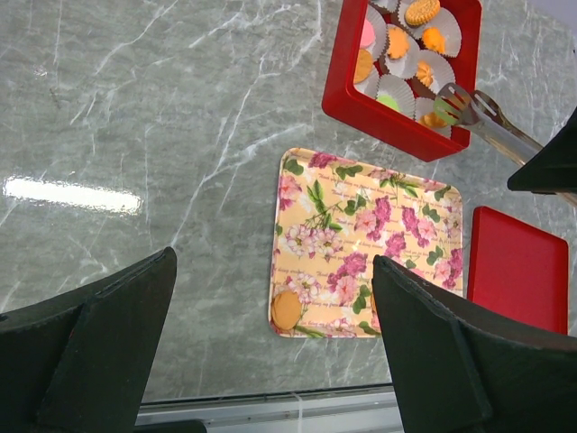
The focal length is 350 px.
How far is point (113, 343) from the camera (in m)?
0.097
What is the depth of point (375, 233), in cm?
45.8
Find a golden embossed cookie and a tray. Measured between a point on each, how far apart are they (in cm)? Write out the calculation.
Golden embossed cookie: at (363, 68), depth: about 45.6 cm
Tray: at (345, 211), depth: about 44.2 cm
Gap across the image: about 18.8 cm
Depth gap = 45.6 - 44.2 = 1.4 cm
Distance = sqrt(gap across the image^2 + depth gap^2) = sqrt(18.8^2 + 1.4^2) = 18.9 cm
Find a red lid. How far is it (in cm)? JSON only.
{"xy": [519, 262], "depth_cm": 58.7}
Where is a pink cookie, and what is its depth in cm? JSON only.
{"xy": [370, 38], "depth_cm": 48.2}
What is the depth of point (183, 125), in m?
0.373
